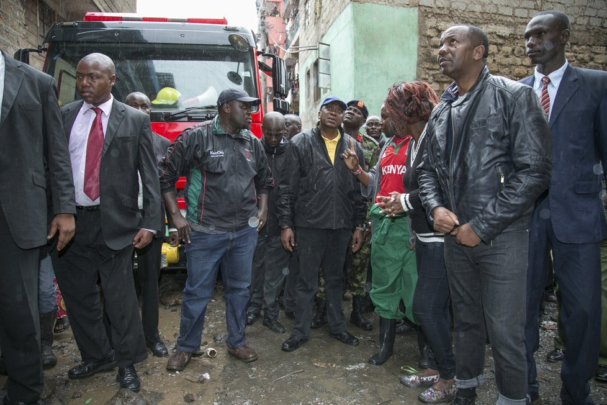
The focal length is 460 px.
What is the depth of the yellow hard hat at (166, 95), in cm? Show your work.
Opposite edges: (151, 102), (181, 94)
Actual size ≈ 34.7 cm
Size in the image = sqrt((181 - 151)^2 + (102 - 94)^2) = 31 px
Distance from the camera = focal length * actual size / size in the image = 460 * 34.7 / 31 = 514.9 cm
